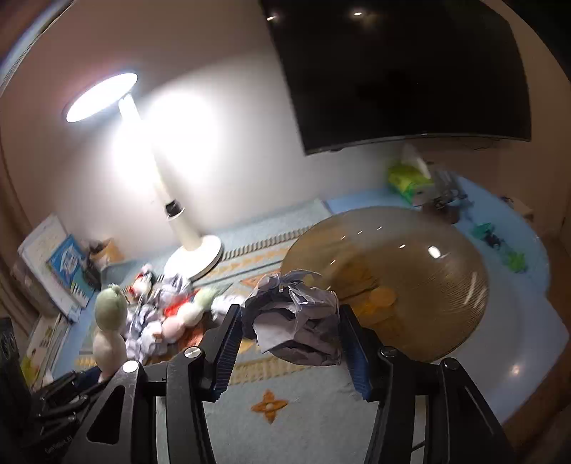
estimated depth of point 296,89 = 31 centimeters
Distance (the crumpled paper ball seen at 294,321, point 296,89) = 38 centimeters
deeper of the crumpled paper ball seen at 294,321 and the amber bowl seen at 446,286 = the amber bowl
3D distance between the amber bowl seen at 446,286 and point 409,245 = 10 centimeters
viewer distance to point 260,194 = 52 centimeters
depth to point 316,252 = 33 centimeters
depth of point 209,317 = 33 centimeters
